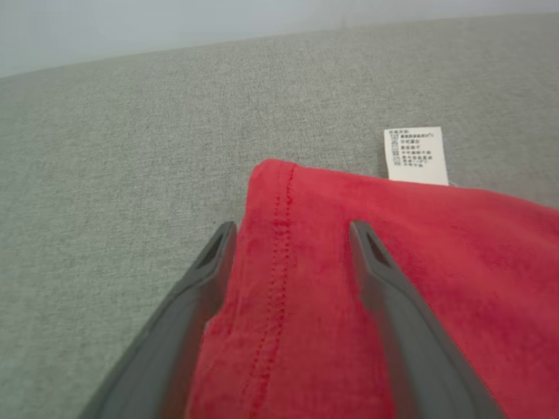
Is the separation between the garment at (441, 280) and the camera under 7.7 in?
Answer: yes
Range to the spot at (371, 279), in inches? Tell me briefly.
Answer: Around 3.1 in.
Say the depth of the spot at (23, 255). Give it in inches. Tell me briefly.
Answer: Looks like 5.0 in.
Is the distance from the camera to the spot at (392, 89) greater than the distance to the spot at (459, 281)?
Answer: yes
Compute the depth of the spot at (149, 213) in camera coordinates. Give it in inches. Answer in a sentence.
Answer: The depth is 5.2 in.
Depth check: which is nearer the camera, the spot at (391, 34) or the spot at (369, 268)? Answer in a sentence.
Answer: Pretty sure it's the spot at (369, 268).
